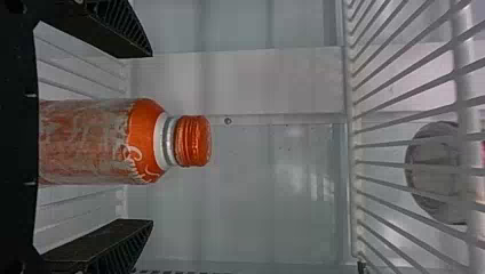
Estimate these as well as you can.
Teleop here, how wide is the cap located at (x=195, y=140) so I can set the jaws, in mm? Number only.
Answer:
26
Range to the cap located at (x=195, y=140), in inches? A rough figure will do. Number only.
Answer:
7
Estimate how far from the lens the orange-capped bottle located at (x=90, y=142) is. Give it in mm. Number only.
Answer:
156
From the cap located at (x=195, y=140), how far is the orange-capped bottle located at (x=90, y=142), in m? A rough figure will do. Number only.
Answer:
0.06
